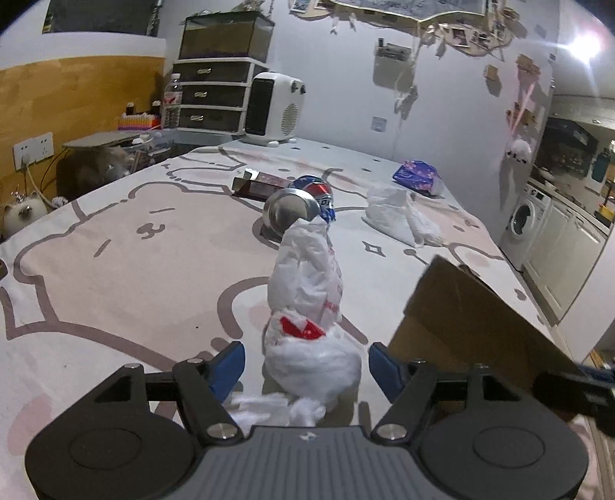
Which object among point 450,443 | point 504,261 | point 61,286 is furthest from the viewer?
point 504,261

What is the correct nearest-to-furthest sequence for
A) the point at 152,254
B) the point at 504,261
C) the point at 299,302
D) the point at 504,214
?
the point at 299,302, the point at 152,254, the point at 504,261, the point at 504,214

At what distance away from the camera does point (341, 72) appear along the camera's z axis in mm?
880

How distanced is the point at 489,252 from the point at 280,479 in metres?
0.515

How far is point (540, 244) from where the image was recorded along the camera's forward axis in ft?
6.500

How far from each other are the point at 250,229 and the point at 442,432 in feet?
1.007

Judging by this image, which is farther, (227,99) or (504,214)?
(504,214)

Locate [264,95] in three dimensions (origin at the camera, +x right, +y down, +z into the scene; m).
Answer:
(-0.124, -0.527, 0.691)

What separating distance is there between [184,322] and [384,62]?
1.113 meters

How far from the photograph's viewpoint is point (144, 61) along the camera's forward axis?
32.17 inches

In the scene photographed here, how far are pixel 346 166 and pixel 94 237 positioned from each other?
638 mm

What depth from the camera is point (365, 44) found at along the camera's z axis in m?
0.790

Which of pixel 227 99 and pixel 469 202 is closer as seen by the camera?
pixel 227 99

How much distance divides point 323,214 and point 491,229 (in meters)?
1.093

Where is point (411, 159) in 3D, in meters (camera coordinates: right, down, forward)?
(0.406, -0.475, 1.005)

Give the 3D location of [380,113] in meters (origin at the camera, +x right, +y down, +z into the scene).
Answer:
(0.278, -0.638, 0.938)

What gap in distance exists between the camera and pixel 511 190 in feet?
3.077

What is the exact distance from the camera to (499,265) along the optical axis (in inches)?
15.75

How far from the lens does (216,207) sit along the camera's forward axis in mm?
367

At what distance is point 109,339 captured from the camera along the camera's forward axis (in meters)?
0.164

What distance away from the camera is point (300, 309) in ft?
0.485

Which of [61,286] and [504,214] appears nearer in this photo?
[61,286]

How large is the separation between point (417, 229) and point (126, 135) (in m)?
0.941
